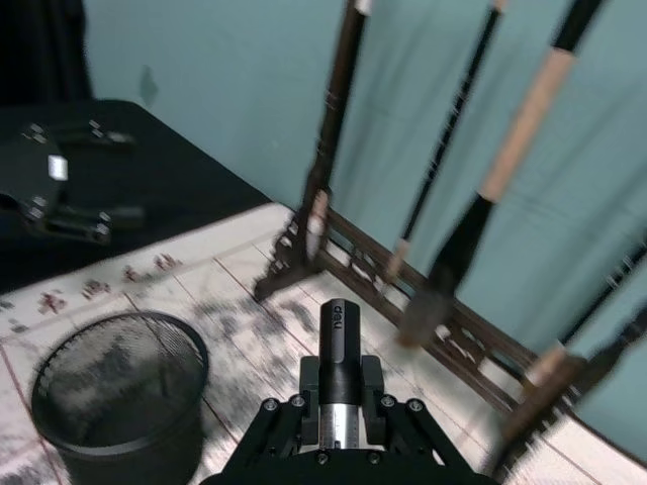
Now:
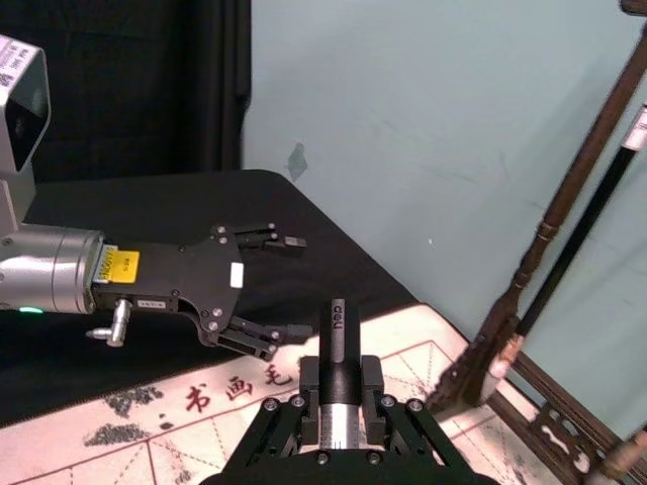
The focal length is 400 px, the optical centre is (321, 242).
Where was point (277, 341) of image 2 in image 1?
[109, 222]
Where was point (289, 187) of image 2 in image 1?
[142, 112]
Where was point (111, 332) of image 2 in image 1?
out of view
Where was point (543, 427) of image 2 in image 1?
[354, 267]
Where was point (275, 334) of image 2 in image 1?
[104, 216]
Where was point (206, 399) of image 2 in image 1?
[62, 302]
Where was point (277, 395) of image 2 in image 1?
[135, 289]
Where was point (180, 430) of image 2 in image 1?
[36, 331]
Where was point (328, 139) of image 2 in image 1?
[173, 58]
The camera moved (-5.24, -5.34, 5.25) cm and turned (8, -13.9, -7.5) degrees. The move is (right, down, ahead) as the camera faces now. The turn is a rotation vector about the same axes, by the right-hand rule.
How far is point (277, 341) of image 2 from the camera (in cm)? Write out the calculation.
Match in image 1: (109, 222)
Lens distortion: small
Corrected for the turn = (109, 222) rotated by (-8, 13.9, 7.5) degrees = (222, 258)
Parallax in y = 258 − 341 = -83 px
Pixels from centre = 258 − 242 = 16 px
Depth = (focal length × move down − pixels from centre × move ahead) ÷ parallax = (400 × (-5.34) − 16 × 5.25) ÷ (-83) = (-2136 − 84) ÷ (-83) = -2220 ÷ (-83) = 26.7 cm
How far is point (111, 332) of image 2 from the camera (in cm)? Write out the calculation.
Match in image 1: out of view, so can't triangulate
Estimated depth ≈ 25.6 cm
